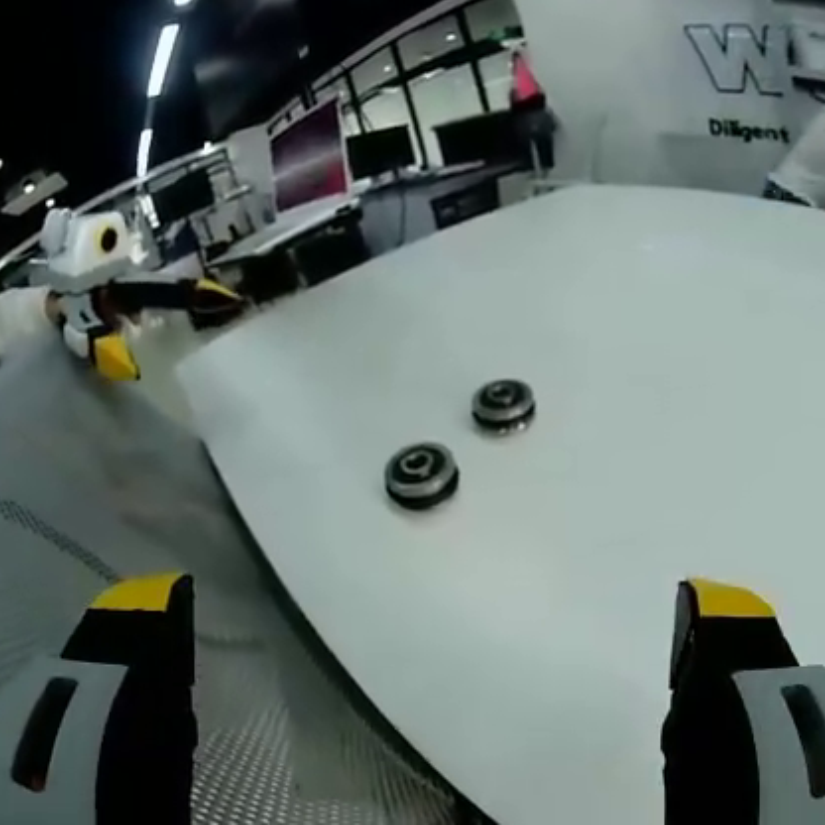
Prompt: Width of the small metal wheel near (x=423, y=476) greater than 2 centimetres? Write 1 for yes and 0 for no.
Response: 1

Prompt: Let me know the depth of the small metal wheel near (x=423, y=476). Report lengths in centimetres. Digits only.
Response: 23.0

